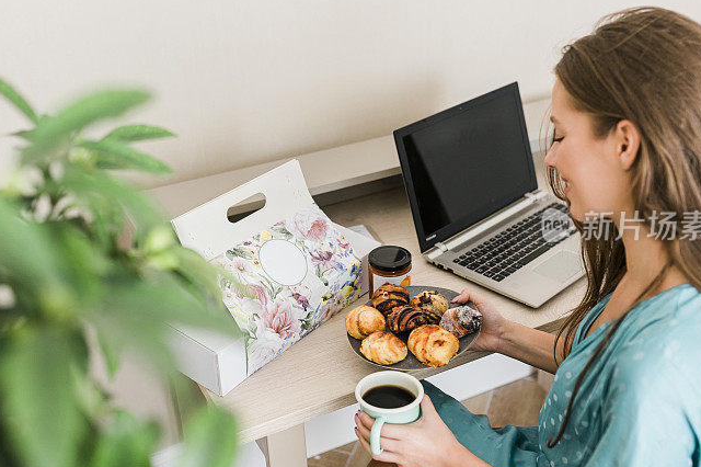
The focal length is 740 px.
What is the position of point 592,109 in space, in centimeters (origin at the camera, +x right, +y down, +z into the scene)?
(31, -16, 95)

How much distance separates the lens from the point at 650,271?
3.23 feet

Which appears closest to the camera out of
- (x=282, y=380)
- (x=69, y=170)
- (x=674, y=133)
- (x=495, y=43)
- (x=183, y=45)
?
(x=69, y=170)

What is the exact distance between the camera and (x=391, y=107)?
1.67 metres

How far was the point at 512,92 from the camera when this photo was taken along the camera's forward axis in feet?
5.12

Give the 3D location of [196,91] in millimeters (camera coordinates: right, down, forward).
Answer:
(-301, -277, 1449)

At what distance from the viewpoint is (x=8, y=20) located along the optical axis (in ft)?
4.12

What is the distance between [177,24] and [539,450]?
978 mm

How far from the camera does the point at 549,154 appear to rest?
1.06 meters

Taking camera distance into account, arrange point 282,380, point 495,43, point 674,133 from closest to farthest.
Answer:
point 674,133
point 282,380
point 495,43

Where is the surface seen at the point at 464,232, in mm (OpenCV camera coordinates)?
(226, -1, 1469)

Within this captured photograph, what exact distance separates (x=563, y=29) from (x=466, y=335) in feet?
3.26

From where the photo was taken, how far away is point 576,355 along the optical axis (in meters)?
1.03

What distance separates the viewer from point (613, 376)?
889 mm

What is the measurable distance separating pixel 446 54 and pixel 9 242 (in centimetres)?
155

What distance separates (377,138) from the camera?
1.67m

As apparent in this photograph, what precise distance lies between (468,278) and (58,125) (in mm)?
1132

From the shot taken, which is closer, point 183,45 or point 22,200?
point 22,200

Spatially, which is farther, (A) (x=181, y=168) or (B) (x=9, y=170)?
(A) (x=181, y=168)

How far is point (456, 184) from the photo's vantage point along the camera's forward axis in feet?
4.78

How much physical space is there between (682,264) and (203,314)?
806 mm

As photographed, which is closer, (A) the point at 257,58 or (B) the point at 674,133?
(B) the point at 674,133

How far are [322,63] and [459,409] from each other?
0.76m
